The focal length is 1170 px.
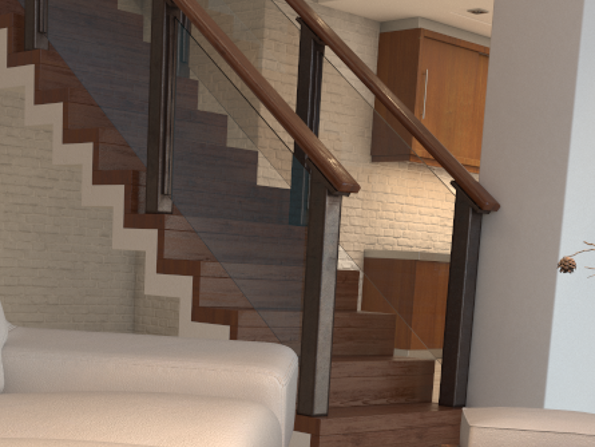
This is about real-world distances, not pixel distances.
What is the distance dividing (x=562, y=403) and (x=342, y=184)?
143 centimetres

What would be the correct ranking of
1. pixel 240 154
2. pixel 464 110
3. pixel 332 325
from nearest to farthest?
1. pixel 332 325
2. pixel 240 154
3. pixel 464 110

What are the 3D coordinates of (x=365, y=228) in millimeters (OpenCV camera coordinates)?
(320, 28, 5612)

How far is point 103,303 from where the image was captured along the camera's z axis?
10399 mm

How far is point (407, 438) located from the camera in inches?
189

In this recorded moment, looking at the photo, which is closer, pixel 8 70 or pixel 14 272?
pixel 8 70

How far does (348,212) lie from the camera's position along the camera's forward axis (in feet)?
18.7

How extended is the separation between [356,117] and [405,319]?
38.8 inches

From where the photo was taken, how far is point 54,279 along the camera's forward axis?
10045 mm

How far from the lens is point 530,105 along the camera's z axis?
5.09 m

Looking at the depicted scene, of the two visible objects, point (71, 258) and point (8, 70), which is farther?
point (71, 258)

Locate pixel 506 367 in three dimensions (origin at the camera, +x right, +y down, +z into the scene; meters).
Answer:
(0.90, 0.61, 5.05)

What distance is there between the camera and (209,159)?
5.06m

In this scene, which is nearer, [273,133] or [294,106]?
[273,133]

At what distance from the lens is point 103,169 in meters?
5.56

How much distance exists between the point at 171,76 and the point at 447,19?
5.45 m

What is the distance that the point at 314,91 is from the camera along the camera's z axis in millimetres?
5890

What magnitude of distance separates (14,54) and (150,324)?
469 cm

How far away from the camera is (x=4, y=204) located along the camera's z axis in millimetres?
9730

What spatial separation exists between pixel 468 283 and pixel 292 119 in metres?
1.10

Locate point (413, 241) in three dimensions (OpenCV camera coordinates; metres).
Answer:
(0.53, 0.09, 5.40)

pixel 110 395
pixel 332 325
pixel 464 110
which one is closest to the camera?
pixel 110 395

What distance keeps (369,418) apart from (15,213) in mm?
5833
